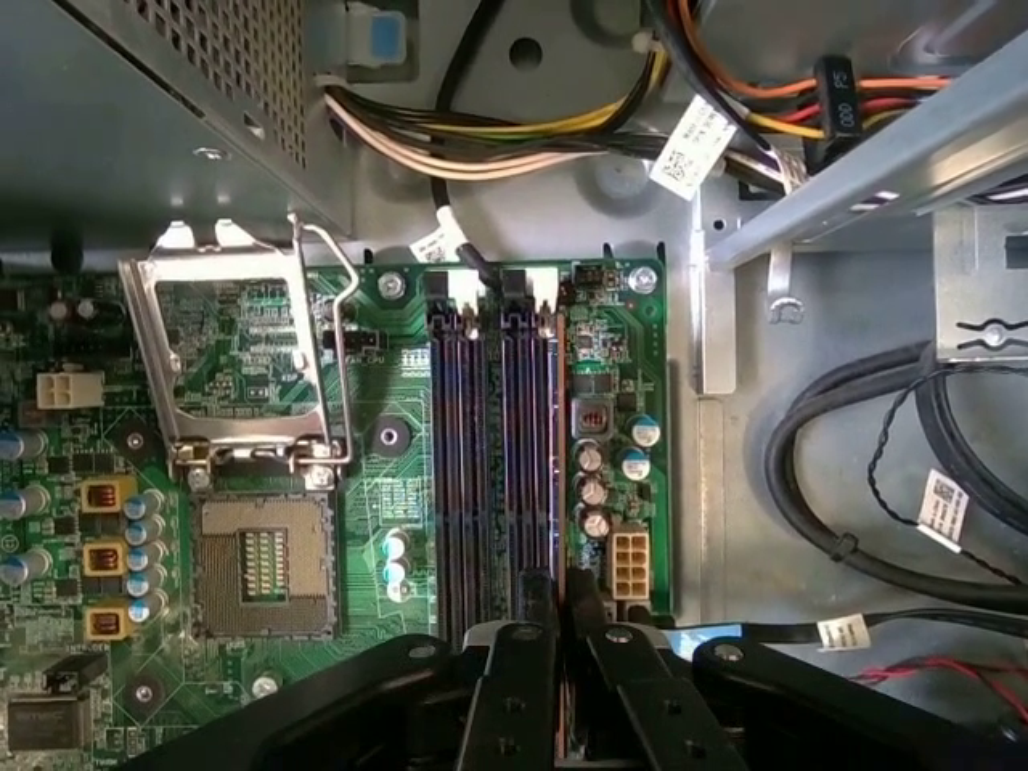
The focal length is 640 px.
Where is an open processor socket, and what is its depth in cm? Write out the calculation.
Location: (256, 564)
Opposite edges: (262, 494), (265, 634)
Size in pixels = √((265 − 262)² + (634 − 494)²) = 140 px
True size ≈ 4.1 cm
Distance = focal length × true size ÷ size in pixels = 640 × 4.1 ÷ 140 = 18.7 cm
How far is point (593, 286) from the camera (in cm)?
18.3
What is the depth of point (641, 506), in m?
0.185
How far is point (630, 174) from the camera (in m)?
0.193
